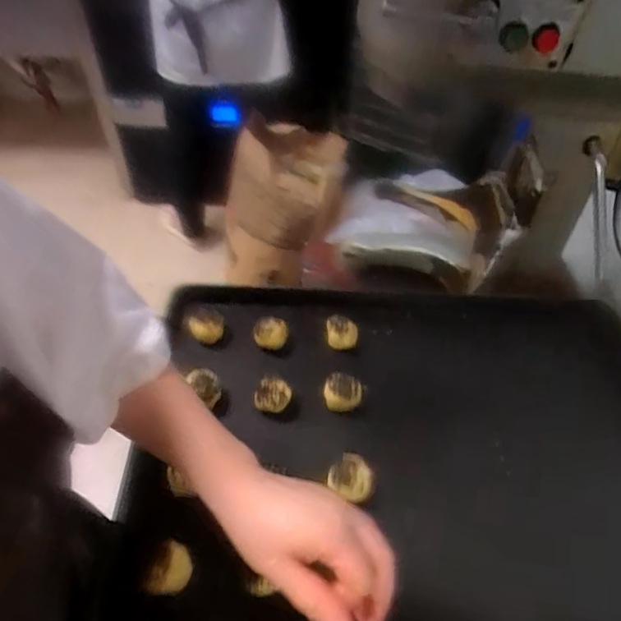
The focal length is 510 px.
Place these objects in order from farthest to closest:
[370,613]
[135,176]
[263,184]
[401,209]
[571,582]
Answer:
1. [135,176]
2. [263,184]
3. [401,209]
4. [571,582]
5. [370,613]

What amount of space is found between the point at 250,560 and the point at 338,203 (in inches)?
37.25

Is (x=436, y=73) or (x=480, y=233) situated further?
(x=480, y=233)

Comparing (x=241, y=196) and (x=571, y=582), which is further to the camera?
(x=241, y=196)

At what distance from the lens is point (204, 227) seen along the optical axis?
1.680 metres

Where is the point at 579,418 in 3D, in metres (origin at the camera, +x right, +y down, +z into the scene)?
(0.319, 0.128, 0.604)

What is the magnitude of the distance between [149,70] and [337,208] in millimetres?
636

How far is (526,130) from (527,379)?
410mm

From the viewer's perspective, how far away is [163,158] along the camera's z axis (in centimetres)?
158.7

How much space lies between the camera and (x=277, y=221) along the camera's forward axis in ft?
4.170

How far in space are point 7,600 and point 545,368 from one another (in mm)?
568

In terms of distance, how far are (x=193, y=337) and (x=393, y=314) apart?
25.7 centimetres

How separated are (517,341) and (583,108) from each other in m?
0.345

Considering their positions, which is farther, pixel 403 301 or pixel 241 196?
pixel 241 196

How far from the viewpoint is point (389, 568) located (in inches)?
13.96

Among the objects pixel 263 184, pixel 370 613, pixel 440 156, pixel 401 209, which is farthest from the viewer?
pixel 263 184

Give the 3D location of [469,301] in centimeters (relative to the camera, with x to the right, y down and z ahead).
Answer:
(21.1, -1.3, 67.5)

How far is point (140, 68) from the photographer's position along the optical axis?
134.8 centimetres

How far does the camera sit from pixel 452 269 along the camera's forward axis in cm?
111.5

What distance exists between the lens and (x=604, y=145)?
772 mm

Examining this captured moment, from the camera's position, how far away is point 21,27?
1438mm

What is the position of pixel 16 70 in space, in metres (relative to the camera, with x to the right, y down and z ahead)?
(-1.026, -0.839, 1.779)

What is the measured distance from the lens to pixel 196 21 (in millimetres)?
1140
